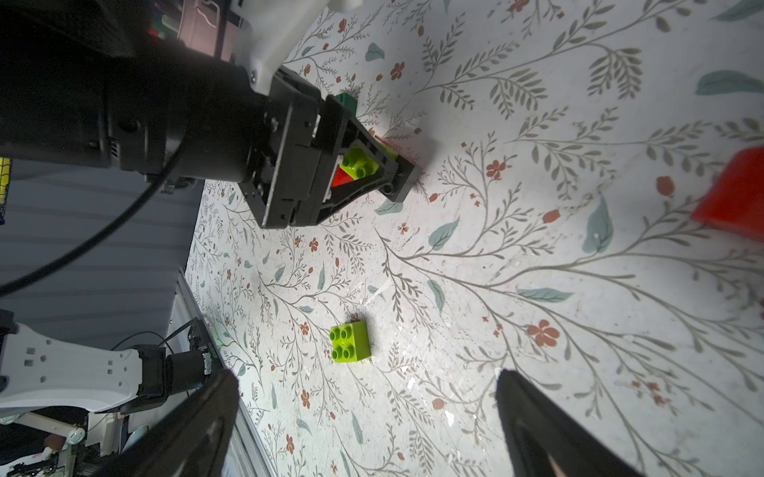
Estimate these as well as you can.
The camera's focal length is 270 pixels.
lateral move to align with the green brick at x=348, y=336 (cm; count right as positive): -2.2
TCP to the green brick at x=348, y=336 along tool axis (cm): 12.1
